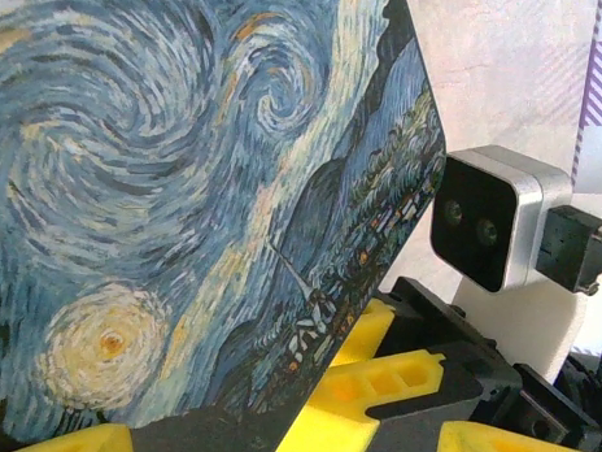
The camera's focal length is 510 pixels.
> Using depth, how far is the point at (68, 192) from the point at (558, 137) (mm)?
495
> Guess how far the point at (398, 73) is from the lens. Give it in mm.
133
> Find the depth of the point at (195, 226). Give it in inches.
3.7
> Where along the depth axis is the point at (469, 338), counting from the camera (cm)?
18.1
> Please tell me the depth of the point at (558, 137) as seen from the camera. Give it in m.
0.482
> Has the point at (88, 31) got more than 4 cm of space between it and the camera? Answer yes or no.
yes
